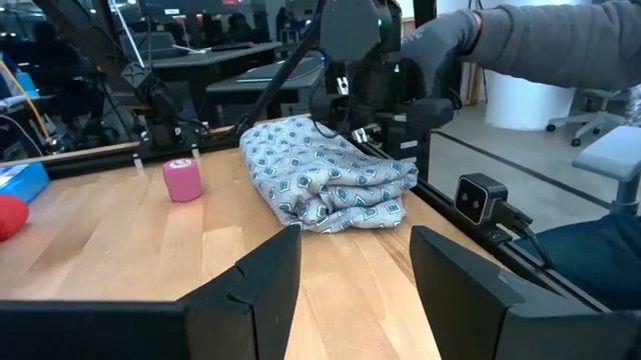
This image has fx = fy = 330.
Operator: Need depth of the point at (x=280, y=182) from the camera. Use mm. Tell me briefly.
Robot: About 380 mm from the camera.
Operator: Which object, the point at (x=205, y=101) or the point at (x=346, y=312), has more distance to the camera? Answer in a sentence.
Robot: The point at (x=205, y=101) is deeper.
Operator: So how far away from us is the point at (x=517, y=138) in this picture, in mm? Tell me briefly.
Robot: 2741 mm.
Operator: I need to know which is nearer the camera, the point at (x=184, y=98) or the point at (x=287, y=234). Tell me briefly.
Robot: The point at (x=287, y=234).
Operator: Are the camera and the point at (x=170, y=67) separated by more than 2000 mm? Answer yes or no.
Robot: no
